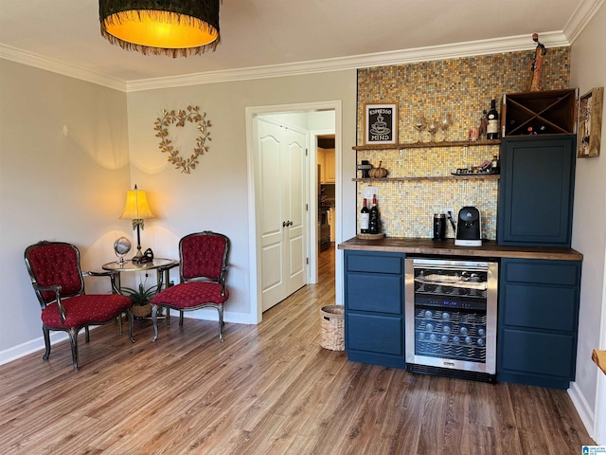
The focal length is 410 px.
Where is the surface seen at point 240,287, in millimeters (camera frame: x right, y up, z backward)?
(-649, -620, -4270)

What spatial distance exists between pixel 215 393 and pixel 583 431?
2.24 metres

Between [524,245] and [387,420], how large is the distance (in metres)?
1.61

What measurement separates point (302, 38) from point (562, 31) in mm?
1878

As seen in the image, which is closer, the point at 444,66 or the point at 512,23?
the point at 512,23

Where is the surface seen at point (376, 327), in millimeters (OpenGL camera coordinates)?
(562, -766, -3176)

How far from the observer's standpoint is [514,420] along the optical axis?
8.06 ft

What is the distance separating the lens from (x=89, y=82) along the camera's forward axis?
4039mm

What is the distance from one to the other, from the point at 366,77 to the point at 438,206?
4.21 ft

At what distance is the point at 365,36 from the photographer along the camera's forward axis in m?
3.09

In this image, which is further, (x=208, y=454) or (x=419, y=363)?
(x=419, y=363)

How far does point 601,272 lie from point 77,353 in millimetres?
3632

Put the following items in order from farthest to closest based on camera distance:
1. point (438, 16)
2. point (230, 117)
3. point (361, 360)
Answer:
point (230, 117)
point (361, 360)
point (438, 16)

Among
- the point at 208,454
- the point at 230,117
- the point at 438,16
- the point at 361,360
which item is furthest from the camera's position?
the point at 230,117

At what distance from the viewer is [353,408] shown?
264 cm

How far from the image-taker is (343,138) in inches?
147

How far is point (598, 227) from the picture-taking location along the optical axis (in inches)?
92.3

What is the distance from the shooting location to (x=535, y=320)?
2.78m

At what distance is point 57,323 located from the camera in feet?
10.5

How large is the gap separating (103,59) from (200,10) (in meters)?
2.17

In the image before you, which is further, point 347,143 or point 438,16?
point 347,143

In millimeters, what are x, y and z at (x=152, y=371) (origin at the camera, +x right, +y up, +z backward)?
(-1159, -1108, -3199)

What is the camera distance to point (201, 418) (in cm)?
254
